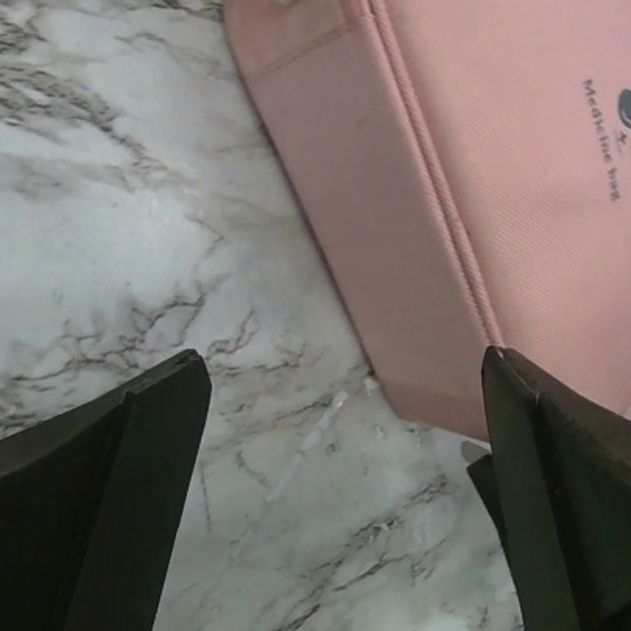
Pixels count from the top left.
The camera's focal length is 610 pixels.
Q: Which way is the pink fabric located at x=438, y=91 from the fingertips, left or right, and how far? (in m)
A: It's 0.03 metres to the right.
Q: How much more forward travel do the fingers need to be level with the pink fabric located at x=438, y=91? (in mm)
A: That'd be 103 millimetres.
